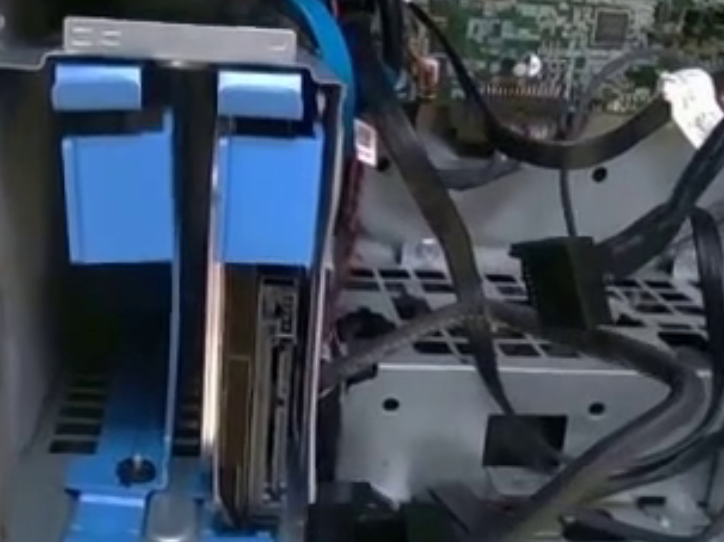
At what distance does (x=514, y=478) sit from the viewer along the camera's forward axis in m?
0.28

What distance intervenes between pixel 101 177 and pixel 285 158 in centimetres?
3.6

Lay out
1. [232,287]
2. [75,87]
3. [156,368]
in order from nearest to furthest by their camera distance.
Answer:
[75,87] → [232,287] → [156,368]

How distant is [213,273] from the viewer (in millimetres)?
198

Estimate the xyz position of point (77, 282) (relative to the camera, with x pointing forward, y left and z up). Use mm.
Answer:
(299, 92, -4)

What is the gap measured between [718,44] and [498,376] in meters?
0.15

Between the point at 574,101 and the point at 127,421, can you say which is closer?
the point at 127,421

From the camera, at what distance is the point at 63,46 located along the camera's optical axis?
0.590 feet

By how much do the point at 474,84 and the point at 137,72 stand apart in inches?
6.64

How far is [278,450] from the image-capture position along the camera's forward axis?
0.700ft

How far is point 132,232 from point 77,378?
116 millimetres

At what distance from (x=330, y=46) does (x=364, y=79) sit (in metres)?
0.01

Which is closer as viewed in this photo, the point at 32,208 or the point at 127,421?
the point at 32,208

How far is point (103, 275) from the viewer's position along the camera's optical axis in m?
0.32

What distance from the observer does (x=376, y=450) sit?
27.5cm

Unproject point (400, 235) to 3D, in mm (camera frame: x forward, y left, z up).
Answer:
(350, -13, 13)

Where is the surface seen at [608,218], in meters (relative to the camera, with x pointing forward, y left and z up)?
(0.358, -0.091, 0.020)

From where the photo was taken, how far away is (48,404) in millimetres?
266

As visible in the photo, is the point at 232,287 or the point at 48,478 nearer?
the point at 232,287

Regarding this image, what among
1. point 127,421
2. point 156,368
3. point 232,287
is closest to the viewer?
point 232,287

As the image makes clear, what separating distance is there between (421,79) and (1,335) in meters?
0.17

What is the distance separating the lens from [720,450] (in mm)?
272

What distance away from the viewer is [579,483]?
0.27 m
